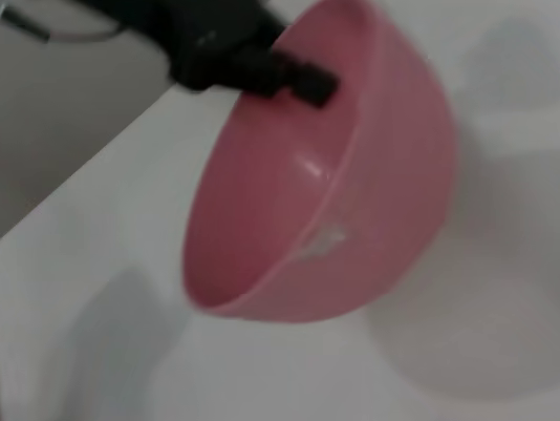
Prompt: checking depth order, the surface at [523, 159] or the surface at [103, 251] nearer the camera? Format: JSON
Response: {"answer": "surface at [523, 159]"}

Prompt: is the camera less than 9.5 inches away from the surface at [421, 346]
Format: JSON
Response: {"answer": false}

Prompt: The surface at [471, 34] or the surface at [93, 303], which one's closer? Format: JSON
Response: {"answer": "surface at [471, 34]"}

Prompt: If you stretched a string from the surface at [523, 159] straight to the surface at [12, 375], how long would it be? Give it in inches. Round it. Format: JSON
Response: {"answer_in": 18}

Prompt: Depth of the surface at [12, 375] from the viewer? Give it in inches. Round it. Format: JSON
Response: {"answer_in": 22}

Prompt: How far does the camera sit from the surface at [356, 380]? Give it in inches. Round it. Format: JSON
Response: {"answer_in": 14}

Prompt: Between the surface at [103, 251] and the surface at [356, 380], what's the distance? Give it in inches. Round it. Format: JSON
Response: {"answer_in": 13}

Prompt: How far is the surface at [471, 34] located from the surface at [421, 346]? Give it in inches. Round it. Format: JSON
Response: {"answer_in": 10}

